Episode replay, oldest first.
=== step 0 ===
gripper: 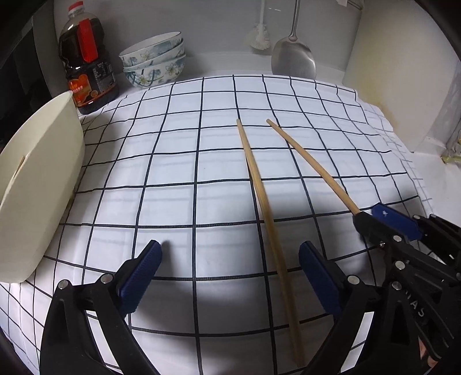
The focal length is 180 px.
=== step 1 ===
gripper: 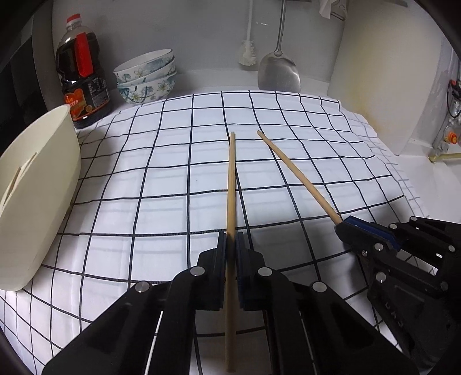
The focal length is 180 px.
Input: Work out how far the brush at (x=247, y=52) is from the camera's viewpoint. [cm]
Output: 28.9 cm
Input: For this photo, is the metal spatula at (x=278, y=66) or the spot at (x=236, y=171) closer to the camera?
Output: the spot at (x=236, y=171)
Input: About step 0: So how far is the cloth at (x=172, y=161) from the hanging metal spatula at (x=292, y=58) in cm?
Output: 27.6 cm
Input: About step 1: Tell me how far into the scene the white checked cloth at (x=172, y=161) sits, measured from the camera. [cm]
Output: 18.2 cm
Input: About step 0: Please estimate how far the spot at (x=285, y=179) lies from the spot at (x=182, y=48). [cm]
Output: 27.6 cm
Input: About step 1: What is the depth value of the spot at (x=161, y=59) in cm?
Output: 20.8 cm
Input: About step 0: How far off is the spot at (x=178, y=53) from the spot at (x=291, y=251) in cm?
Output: 31.5 cm
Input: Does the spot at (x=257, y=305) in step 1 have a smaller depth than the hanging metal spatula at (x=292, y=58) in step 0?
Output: yes
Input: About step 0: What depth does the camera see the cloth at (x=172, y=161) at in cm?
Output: 16.0 cm
